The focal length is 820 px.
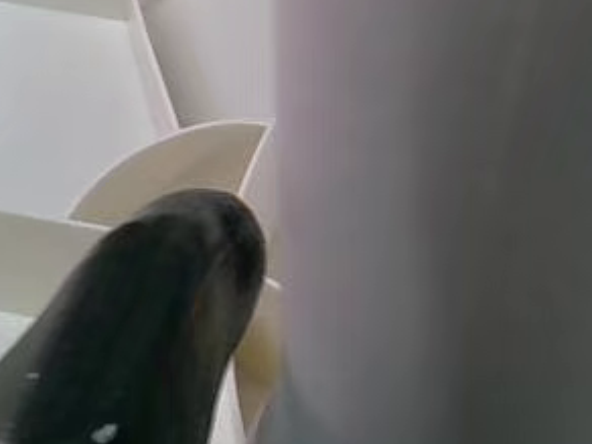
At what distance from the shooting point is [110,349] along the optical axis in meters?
0.065

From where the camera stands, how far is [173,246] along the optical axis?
0.077 metres

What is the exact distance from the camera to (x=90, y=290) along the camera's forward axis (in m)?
0.070

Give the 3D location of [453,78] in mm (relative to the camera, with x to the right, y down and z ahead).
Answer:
(10, -9, 51)

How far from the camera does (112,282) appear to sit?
71 mm

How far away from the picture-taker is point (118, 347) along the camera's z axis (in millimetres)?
65

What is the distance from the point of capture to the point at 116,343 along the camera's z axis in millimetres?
65

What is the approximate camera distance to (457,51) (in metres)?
0.050

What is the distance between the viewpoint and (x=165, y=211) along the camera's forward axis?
8.4 centimetres

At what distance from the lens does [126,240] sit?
7.7 cm
